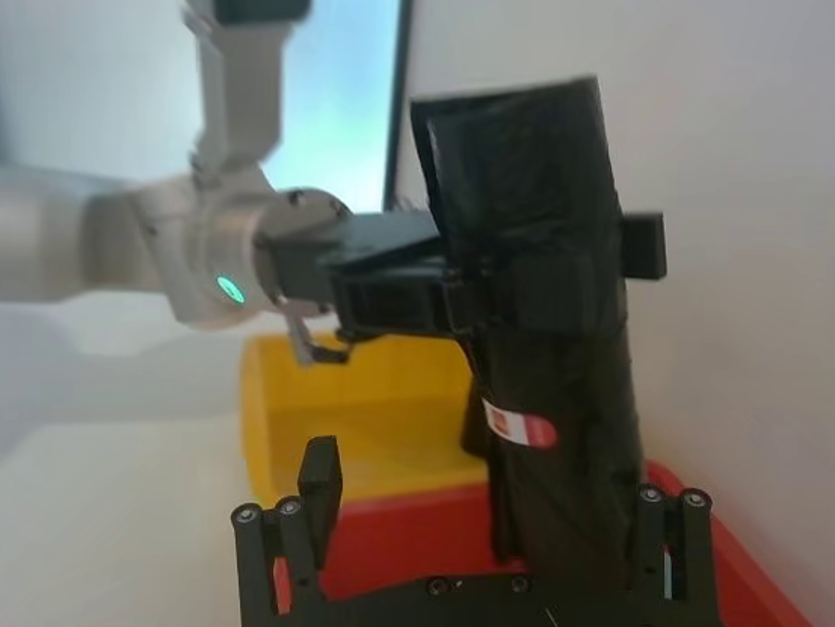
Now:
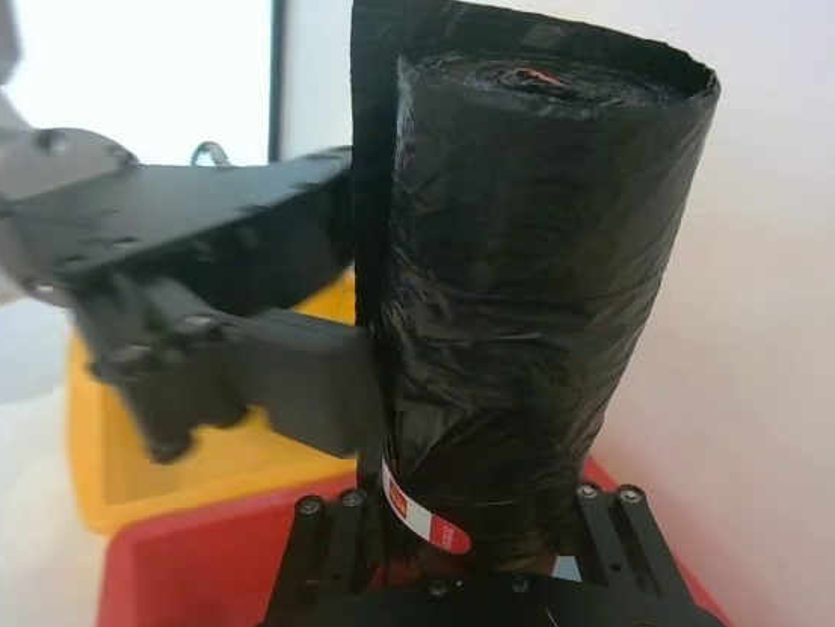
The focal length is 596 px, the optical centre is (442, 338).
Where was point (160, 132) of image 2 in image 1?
hidden
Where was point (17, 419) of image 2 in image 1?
[187, 434]
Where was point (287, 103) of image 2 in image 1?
[398, 176]
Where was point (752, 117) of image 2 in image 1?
[821, 174]
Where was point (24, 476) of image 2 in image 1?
[194, 479]
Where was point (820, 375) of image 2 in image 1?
out of view
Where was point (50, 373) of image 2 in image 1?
[210, 399]
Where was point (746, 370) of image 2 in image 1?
[827, 397]
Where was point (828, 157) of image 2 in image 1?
out of view
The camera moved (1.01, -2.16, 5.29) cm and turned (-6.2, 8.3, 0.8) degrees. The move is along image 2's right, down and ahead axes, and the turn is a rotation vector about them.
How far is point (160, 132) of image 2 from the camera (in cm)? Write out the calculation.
Same point in image 1: hidden, so can't triangulate
Depth by eye ≈ 72.3 cm
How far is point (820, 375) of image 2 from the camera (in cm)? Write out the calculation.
Same point in image 1: out of view, so can't triangulate
Depth by eye ≈ 24.7 cm
